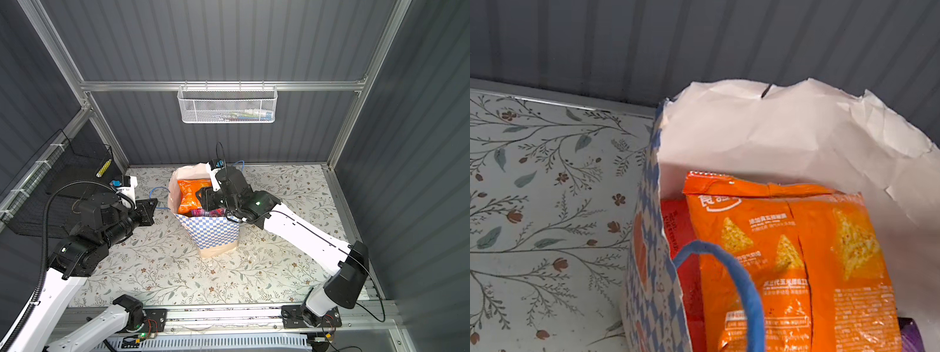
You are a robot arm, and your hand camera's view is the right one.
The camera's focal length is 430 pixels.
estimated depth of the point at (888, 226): 0.32 m.
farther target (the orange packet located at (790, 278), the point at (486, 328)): The point at (486, 328).
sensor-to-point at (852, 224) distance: 0.26 m.
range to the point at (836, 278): 0.23 m.
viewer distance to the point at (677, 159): 0.30 m.
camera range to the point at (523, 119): 0.57 m.
